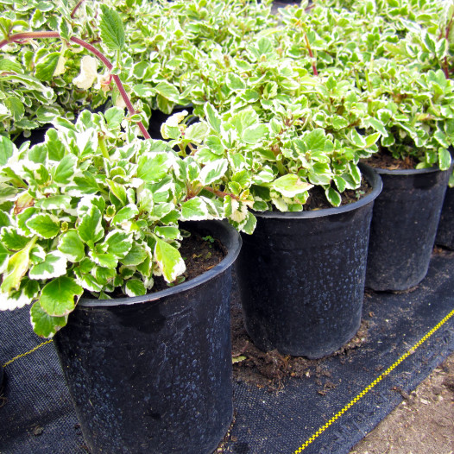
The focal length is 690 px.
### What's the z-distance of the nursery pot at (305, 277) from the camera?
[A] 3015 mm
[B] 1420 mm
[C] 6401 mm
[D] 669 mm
D

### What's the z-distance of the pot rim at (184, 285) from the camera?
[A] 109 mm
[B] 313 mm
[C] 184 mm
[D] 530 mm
D

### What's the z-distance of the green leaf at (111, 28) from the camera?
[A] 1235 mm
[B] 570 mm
B

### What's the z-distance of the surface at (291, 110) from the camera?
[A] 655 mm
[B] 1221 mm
A

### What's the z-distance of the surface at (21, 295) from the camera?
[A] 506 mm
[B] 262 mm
A

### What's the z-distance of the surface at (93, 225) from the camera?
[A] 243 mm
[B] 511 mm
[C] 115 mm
B

